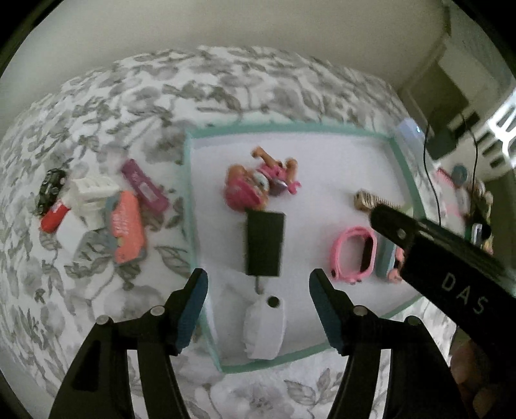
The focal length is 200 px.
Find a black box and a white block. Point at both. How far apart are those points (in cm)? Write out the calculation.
Black box: at (264, 247), depth ≈ 14.9 cm
White block: at (92, 192), depth ≈ 13.6 cm
Difference across the image ≈ 16.6 cm
Depth difference = 14.9 - 13.6 = 1.3 cm
Distance = sqrt(difference across the image^2 + depth difference^2) = sqrt(16.6^2 + 1.3^2) = 16.7 cm
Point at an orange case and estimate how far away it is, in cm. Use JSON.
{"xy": [125, 227], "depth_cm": 15.6}
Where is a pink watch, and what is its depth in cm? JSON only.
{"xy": [355, 255], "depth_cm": 19.8}
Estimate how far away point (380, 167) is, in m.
0.243
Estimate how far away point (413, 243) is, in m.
0.060
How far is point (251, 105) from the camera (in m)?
0.235
